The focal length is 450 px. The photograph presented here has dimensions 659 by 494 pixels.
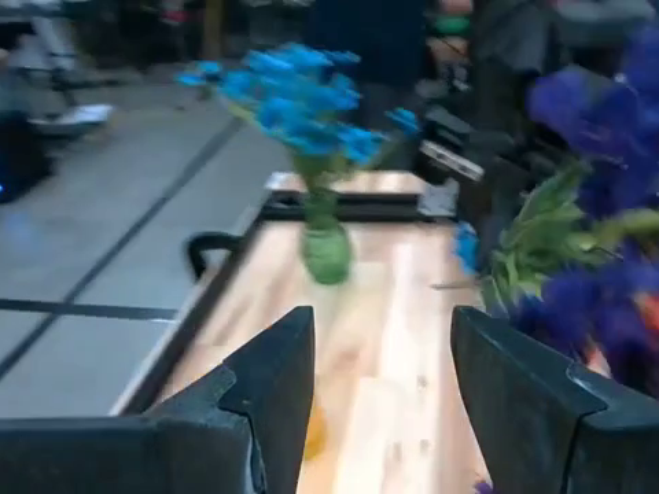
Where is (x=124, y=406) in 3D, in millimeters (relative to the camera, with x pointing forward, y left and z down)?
(495, 227, 178)

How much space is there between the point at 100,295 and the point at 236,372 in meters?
2.331

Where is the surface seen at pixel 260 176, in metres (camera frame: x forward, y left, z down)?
(3.010, 0.463, -0.474)

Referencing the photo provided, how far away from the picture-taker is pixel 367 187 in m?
0.866

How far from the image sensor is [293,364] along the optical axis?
0.080 metres

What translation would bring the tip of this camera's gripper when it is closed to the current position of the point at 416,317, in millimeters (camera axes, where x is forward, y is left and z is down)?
(469, -101, 73)

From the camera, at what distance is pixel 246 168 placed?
124.62 inches

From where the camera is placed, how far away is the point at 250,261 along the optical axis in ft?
2.382

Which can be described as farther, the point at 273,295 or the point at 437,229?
the point at 437,229

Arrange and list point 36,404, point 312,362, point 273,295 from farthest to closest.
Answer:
1. point 36,404
2. point 273,295
3. point 312,362

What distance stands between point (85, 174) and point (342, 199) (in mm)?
3211

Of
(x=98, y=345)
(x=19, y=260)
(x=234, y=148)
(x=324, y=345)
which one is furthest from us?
(x=234, y=148)

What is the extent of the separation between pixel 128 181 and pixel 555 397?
3498mm

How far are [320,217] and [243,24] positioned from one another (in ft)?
14.049

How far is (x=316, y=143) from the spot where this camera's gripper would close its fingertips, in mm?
358

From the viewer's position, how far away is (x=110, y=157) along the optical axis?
3625mm

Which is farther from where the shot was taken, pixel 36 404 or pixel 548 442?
pixel 36 404

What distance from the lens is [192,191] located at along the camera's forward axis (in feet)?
9.698

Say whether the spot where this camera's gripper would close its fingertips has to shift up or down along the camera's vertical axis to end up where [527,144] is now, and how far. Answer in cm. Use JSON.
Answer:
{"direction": "up", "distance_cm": 9.4}

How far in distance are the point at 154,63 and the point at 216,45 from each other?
0.943 metres

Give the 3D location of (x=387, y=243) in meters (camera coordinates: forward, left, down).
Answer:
(0.720, -0.095, -0.005)

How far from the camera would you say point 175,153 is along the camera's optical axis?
353.8 centimetres

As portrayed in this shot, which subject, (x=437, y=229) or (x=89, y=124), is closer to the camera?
(x=437, y=229)

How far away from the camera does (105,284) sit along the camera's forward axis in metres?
2.202

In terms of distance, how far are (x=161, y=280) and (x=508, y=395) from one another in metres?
2.267

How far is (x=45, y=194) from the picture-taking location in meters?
3.202

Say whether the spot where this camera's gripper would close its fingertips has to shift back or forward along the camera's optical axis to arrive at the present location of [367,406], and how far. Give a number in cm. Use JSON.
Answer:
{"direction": "forward", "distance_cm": 37.0}
